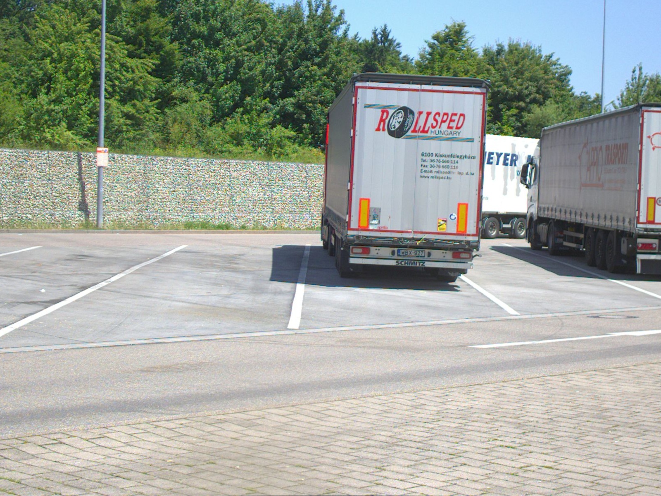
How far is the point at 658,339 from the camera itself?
1774 centimetres

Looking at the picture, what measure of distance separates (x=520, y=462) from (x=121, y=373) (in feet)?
19.4

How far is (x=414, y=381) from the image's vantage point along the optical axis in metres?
12.8

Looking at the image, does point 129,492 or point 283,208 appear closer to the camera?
point 129,492

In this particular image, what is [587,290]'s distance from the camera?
1108 inches

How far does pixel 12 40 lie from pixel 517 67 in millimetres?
28499

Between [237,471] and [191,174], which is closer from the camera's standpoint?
[237,471]

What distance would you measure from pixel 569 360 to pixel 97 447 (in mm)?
7790

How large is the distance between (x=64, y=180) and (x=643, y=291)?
80.6ft

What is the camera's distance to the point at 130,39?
53.0 metres

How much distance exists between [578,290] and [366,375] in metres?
15.5

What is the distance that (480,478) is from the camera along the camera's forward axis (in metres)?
7.78

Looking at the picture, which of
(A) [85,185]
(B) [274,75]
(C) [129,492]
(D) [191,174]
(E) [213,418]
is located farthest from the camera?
(B) [274,75]

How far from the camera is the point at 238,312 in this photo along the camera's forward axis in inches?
831

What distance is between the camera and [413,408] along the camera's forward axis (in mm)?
10194

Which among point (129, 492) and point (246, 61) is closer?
point (129, 492)

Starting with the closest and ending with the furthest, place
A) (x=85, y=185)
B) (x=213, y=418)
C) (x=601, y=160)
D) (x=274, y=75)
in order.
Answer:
(x=213, y=418) < (x=601, y=160) < (x=85, y=185) < (x=274, y=75)

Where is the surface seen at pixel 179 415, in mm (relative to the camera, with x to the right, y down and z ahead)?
(-1104, 1213, 10344)

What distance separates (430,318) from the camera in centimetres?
2121

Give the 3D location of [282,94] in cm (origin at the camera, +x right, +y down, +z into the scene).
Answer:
(-202, -648, 5992)

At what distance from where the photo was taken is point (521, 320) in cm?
2141

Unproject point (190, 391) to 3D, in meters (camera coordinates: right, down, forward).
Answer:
(-1.17, 1.19, 11.84)

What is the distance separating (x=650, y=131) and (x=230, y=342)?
17510 mm
